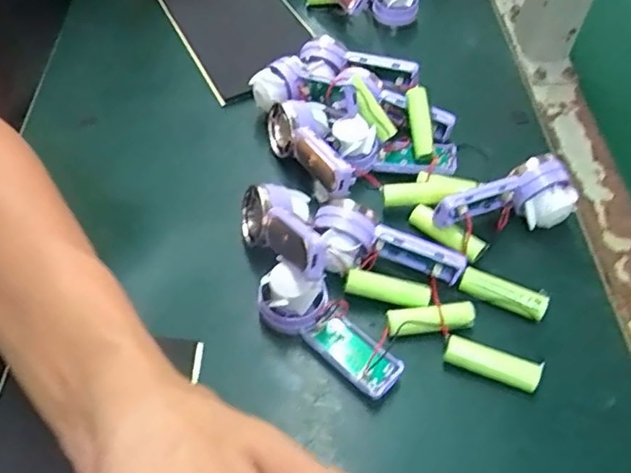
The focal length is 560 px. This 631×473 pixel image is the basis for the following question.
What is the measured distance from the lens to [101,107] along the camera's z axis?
1.631ft

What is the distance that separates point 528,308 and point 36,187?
286 mm

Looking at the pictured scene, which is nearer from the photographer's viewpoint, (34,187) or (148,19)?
(34,187)

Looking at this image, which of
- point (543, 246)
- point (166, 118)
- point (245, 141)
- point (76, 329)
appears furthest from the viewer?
point (166, 118)

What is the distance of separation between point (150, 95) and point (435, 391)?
34.8cm

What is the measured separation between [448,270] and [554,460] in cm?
11.6

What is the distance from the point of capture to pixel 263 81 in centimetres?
42.7

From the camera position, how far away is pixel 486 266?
0.36 metres

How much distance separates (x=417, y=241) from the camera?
34.1 centimetres

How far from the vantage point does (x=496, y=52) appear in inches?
19.85

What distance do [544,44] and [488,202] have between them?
245mm

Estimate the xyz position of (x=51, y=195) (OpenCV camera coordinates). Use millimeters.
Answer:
(-145, -22, 305)

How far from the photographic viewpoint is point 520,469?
0.966 ft

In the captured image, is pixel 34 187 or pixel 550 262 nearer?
pixel 34 187

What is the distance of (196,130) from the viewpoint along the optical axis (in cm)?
46.9

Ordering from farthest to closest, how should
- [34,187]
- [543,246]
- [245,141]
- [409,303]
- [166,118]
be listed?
[166,118]
[245,141]
[543,246]
[409,303]
[34,187]

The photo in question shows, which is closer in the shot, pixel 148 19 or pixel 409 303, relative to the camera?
pixel 409 303

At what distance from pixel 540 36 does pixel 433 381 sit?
0.37 m

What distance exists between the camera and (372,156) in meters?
0.41

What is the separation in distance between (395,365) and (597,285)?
0.468 ft

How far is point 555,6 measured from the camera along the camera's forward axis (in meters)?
0.49

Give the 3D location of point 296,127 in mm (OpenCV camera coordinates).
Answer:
(-14, -76, 393)

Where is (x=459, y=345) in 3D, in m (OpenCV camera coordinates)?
(0.080, 0.061, 0.318)
